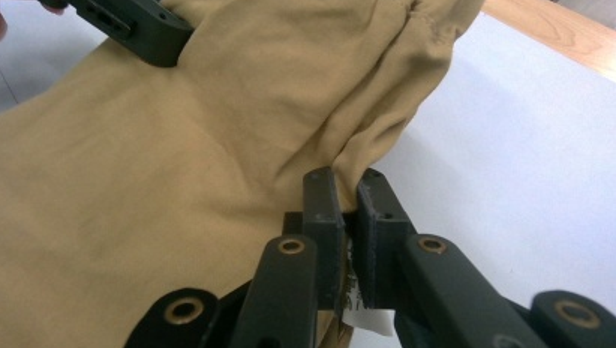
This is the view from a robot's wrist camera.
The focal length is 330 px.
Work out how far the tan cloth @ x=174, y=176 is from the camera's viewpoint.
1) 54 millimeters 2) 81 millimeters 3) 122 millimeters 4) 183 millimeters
3
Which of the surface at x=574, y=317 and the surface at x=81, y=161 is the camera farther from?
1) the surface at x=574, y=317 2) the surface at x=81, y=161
2
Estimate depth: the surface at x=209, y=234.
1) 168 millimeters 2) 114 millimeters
2
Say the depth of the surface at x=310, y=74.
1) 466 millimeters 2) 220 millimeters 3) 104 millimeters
3
